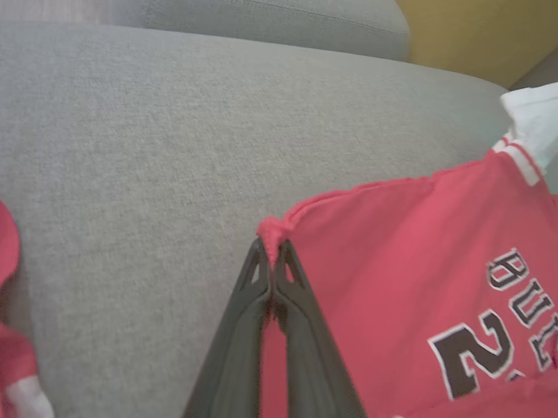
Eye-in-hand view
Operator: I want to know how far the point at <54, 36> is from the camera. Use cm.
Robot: 20.7cm
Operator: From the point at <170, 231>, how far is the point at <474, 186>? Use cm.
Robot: 24.4cm
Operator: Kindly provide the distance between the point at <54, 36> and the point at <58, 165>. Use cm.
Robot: 13.1cm
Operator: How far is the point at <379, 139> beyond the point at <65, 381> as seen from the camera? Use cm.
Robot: 15.4cm
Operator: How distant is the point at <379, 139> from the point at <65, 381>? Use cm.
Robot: 27.0cm
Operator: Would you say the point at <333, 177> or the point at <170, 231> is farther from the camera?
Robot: the point at <333, 177>
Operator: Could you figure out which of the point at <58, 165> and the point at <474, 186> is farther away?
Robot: the point at <474, 186>
